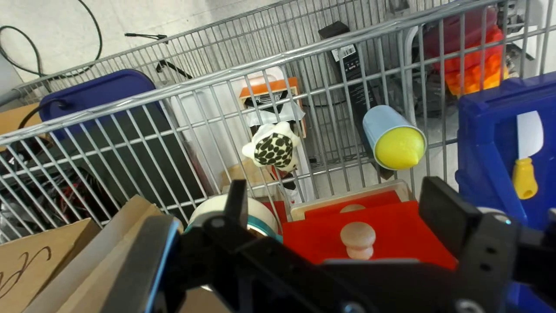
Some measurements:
Between the round wooden knob at (358, 235) and the yellow-topped cup at (396, 138), which is nearer the lens?
Answer:
The round wooden knob.
Would the round wooden knob at (358, 235) make it through a 4.9 centimeters-wide passage?
Answer:
Yep.
I need the width of the yellow-topped cup at (396, 138). I need it in cm.
Answer:
About 4.7 centimeters.
